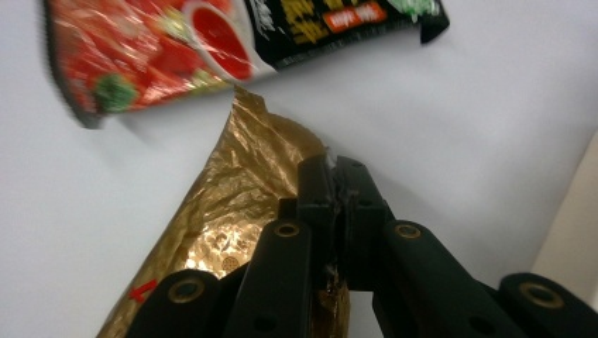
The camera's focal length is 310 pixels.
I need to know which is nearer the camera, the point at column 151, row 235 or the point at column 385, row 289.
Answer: the point at column 385, row 289
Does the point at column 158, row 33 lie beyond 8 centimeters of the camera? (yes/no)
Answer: yes
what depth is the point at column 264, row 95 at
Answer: 18 centimeters
